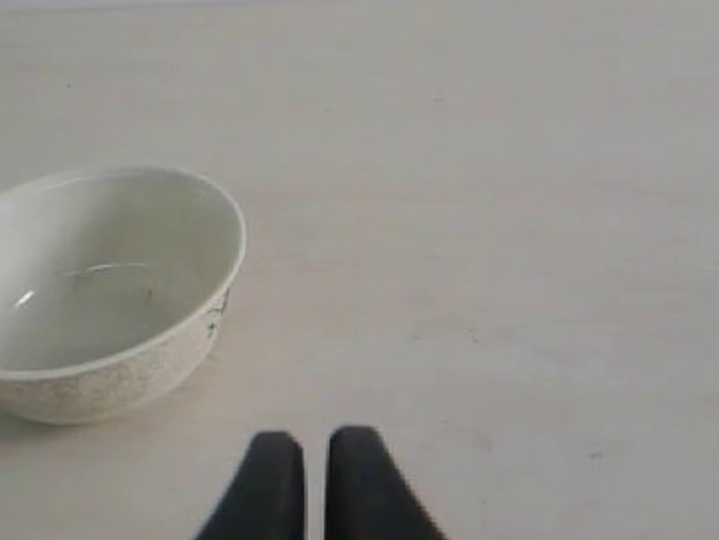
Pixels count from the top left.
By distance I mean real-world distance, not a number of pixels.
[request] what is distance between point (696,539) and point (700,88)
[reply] My estimate is 0.293 meters.
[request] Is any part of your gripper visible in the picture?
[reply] Yes, two dark fingertips can be seen at the bottom.
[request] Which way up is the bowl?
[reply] Upright, with its opening facing up
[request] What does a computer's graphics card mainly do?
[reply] It processes and produces the images shown on the screen.
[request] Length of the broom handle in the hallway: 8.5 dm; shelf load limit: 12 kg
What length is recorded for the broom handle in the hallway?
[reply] 8.5 dm
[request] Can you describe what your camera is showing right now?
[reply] A pale bowl with a patterned outside sits on a light, nearly bare surface, cut off by the left edge of the view. Two dark gripper fingers point in from the bottom, and the rest of the surface has only a few small marks.
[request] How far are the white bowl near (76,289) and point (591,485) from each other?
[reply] The distance is about 0.222 meters.
